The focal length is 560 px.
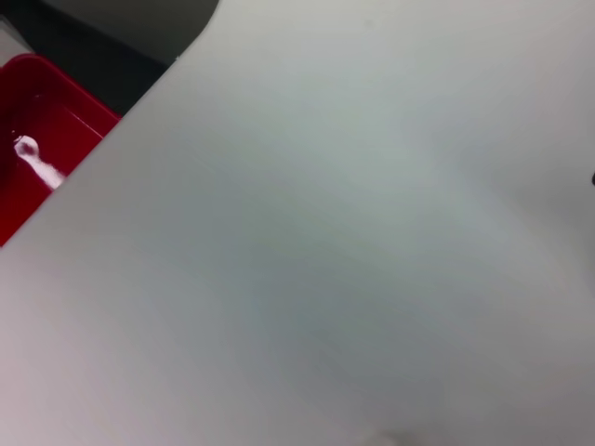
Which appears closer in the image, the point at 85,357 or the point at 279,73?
the point at 85,357

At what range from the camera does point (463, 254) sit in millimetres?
210

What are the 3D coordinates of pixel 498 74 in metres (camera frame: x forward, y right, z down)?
(0.228, 0.078, -0.060)

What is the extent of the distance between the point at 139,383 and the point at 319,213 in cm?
8.2

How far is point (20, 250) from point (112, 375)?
0.049 metres

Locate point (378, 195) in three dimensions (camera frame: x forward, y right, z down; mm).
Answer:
(208, 28, -11)

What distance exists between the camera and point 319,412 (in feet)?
0.619

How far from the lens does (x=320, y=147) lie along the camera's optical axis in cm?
20.7

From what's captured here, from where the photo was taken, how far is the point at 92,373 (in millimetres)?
177

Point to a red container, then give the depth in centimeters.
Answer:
(42,131), 66.4 centimeters

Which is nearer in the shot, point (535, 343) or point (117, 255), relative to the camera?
point (117, 255)

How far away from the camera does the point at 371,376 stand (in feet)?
0.638

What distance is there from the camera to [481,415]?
0.654 ft

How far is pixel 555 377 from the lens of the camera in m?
0.208

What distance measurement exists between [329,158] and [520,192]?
0.076 m

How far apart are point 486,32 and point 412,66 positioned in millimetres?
37

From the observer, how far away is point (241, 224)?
19.5cm

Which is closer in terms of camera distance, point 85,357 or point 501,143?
point 85,357
